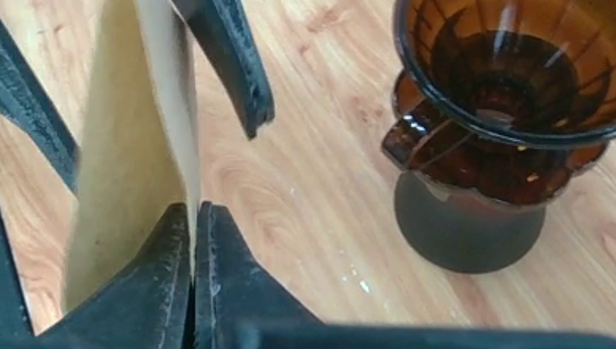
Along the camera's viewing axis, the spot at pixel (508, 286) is 44.2 cm out.
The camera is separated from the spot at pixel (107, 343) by 7.4 cm.
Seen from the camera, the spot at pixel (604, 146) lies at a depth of 28.0 cm.
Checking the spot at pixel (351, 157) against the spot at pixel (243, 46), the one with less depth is the spot at pixel (243, 46).
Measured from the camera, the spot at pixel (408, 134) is 27.3 cm away.
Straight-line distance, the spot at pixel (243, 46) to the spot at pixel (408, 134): 13.6 cm.
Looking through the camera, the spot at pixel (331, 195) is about 47.2 cm away.
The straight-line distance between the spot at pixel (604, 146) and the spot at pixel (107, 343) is 24.6 cm.
